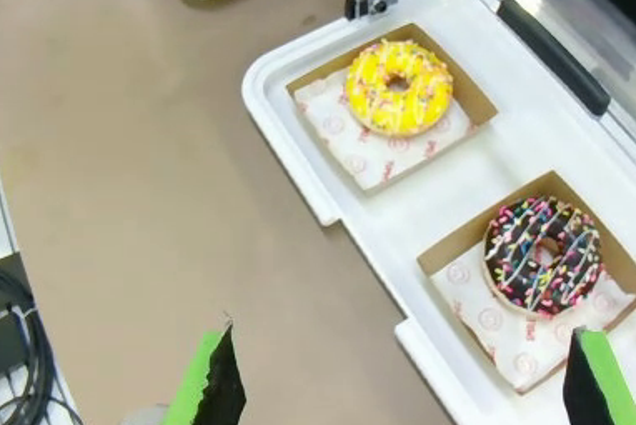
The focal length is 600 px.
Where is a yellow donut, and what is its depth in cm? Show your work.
Location: (398, 85)
Endpoints: (345, 85), (451, 92)
Size in pixels = √((451 − 345)² + (92 − 85)²) = 106 px
Real size ≈ 9.4 cm
Distance from the camera = focal length × real size ÷ size in pixels = 600 × 9.4 ÷ 106 = 53.2 cm
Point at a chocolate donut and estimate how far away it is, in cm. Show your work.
Location: (543, 244)
Endpoints: (544, 197), (544, 315)
Size in pixels = 315 − 197 = 118 px
Real size ≈ 9.2 cm
Distance from the camera = focal length × real size ÷ size in pixels = 600 × 9.2 ÷ 118 = 46.8 cm
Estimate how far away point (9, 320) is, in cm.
57.1
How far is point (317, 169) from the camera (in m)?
0.500
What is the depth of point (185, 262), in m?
0.479
